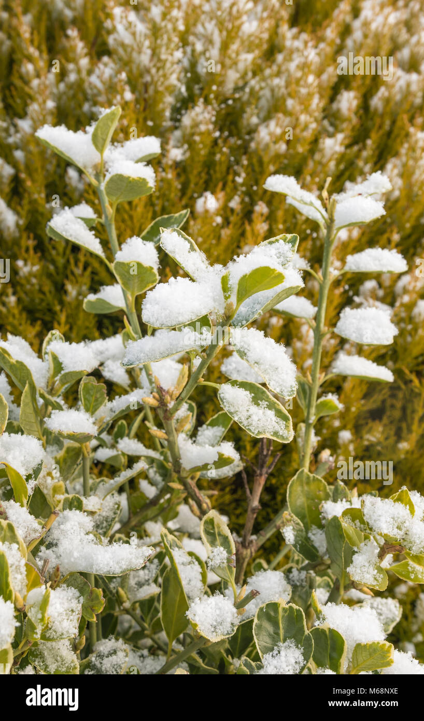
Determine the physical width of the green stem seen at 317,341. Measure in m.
0.005 m
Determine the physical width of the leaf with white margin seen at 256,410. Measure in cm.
2.4 cm
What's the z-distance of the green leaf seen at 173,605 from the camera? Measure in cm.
45.8 cm
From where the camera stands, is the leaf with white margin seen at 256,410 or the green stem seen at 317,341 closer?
The leaf with white margin
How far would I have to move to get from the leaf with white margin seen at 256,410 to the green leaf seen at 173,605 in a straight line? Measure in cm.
15.0 cm
